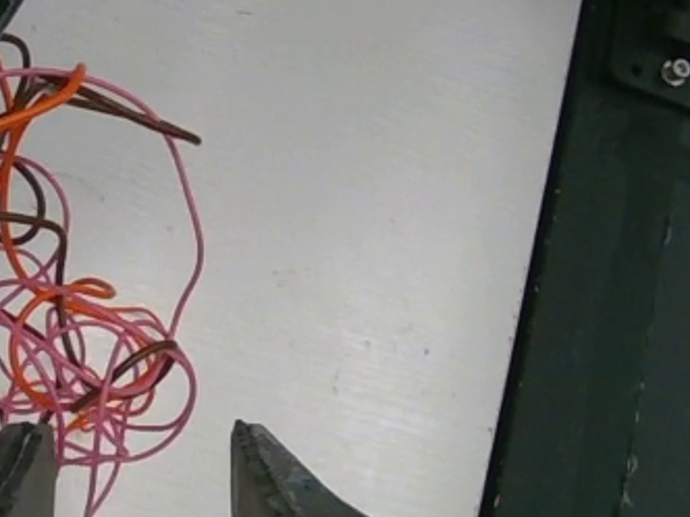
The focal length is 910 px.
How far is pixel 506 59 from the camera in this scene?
48.8 centimetres

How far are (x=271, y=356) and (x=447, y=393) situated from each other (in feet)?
0.281

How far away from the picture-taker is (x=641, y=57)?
1.677 feet

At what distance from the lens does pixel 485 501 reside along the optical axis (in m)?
0.431

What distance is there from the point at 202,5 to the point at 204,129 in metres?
0.063

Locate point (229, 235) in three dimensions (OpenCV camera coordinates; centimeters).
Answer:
(-5.3, -1.0, 40.9)

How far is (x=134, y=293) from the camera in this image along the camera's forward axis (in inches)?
15.20

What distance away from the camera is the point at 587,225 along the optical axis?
0.481 meters

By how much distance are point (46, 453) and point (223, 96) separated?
0.316 m

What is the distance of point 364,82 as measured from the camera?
45.5cm

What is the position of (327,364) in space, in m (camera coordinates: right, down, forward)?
(-0.009, 0.048, 0.412)

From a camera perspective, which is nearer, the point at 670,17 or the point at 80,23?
the point at 80,23

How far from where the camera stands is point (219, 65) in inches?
16.87

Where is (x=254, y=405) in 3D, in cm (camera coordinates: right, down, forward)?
(-4.0, 6.5, 39.4)

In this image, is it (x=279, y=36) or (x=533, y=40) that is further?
(x=533, y=40)

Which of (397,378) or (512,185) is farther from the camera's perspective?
(512,185)

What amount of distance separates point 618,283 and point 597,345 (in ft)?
0.114

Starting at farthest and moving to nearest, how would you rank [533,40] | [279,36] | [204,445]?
[533,40], [279,36], [204,445]

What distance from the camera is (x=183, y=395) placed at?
1.259 feet

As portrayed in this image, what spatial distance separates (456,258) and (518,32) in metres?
0.128

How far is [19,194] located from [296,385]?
0.487 ft

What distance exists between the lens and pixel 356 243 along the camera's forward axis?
17.01 inches

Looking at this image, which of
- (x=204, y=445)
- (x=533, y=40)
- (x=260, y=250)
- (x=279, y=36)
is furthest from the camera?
(x=533, y=40)
